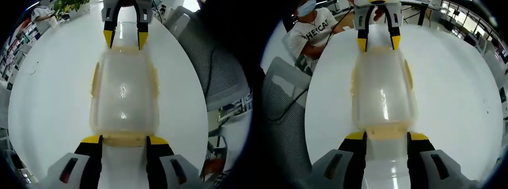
distance camera to the near-end latch near 387,131: 5.0 inches.
farther of point 364,38 and point 354,57: Point 354,57.
point 392,101 distance to camera: 5.8 inches.
viewer distance to point 365,124: 5.2 inches.
range point 331,131 to the near-end latch near 387,131: 4.2 inches.
